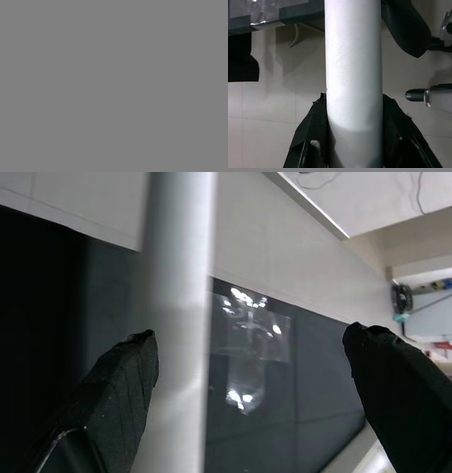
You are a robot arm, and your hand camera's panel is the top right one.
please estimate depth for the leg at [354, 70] It's roughly 0.067 metres from the lens.
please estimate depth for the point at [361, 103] It's roughly 0.066 metres from the lens.
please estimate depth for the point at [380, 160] It's roughly 0.069 metres from the lens.
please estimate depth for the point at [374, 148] It's roughly 0.067 metres from the lens.
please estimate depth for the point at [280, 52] It's roughly 1.096 metres from the lens.
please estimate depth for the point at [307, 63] It's roughly 0.981 metres from the lens.
